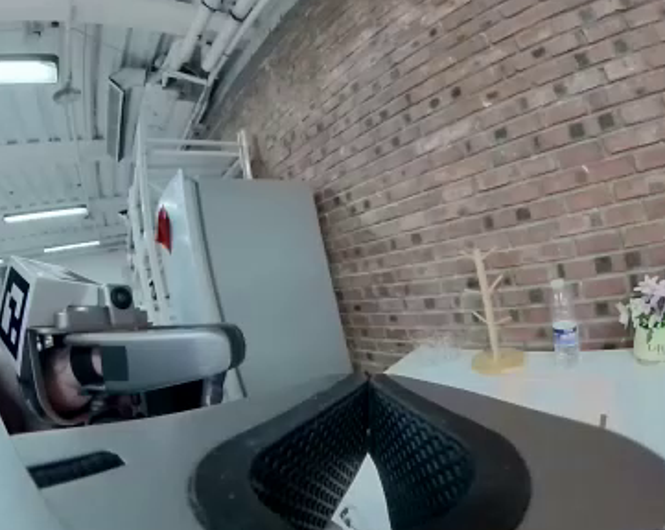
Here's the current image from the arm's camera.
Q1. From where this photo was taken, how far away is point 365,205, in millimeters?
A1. 1069

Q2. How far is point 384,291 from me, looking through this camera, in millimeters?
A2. 1090

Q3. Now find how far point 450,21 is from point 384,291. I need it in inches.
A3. 39.6

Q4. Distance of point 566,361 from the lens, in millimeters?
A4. 541

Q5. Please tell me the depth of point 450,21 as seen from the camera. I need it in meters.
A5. 0.639

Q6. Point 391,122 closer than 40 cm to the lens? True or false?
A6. False.

